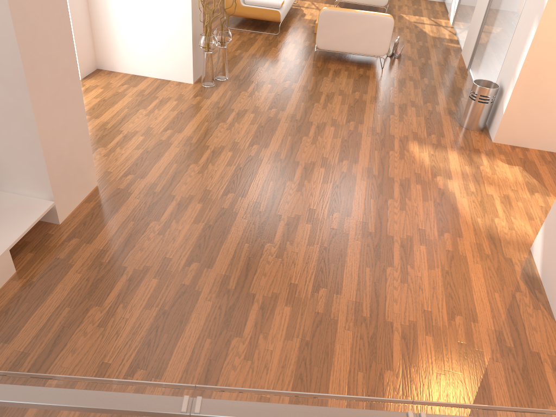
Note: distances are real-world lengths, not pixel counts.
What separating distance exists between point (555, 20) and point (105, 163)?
3.88 metres

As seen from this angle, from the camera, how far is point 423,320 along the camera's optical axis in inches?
109

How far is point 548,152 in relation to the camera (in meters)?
4.62

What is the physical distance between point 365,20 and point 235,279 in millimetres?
4158

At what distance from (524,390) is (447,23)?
736 centimetres

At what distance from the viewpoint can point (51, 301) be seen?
2.65 meters

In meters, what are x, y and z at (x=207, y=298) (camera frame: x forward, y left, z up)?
(2.76, 0.41, -0.52)

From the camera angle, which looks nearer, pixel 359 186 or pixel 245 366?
pixel 245 366

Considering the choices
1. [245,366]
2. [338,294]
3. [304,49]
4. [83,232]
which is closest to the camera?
[245,366]

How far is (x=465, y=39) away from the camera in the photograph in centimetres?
701

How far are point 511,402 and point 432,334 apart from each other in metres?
0.50

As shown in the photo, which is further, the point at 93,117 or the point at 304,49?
the point at 304,49

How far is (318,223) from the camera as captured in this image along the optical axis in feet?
11.2

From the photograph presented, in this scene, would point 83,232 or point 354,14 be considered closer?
point 83,232

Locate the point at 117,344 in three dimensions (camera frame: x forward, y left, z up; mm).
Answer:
(2461, 823, -695)

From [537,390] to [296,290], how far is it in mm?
1351

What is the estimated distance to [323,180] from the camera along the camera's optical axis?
3.89 m

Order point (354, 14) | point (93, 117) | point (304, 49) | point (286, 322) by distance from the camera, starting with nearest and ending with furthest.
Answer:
point (286, 322)
point (93, 117)
point (354, 14)
point (304, 49)

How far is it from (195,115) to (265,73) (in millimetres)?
1439

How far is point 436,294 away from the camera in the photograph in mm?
2946

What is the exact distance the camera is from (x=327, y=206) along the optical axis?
3.60 m

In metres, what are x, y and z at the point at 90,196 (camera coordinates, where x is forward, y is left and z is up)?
(3.46, 1.34, 0.08)

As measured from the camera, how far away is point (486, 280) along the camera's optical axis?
308cm
